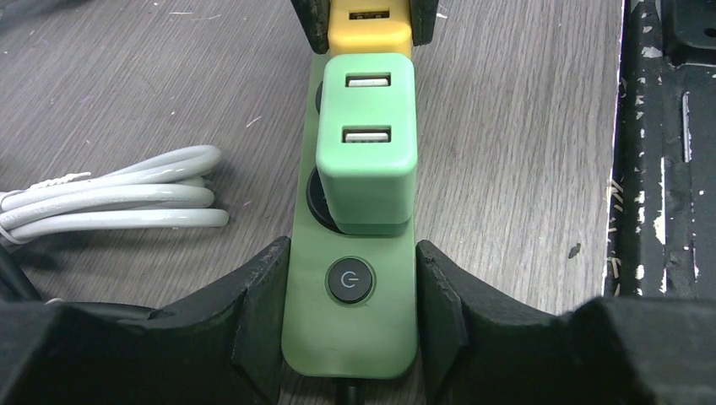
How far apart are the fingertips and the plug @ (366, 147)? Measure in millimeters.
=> approx 66 millimetres
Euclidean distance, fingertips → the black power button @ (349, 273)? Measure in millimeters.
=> That's about 27 millimetres.
